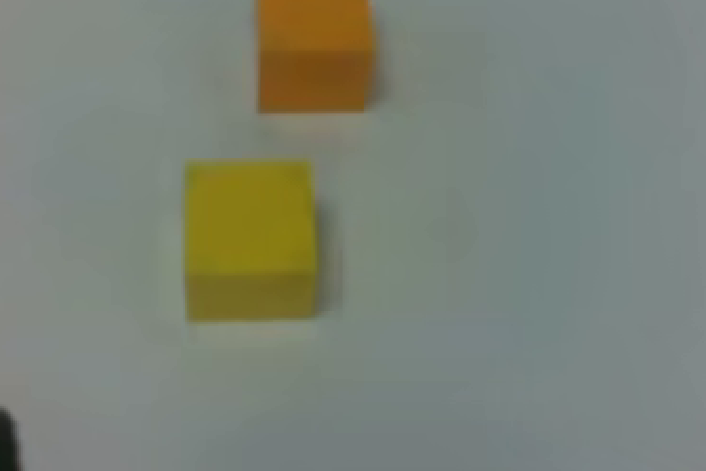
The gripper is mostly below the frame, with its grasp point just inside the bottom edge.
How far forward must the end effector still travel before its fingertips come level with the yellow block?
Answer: 22 centimetres.
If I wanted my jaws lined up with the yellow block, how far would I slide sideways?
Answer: Left: 3 centimetres.
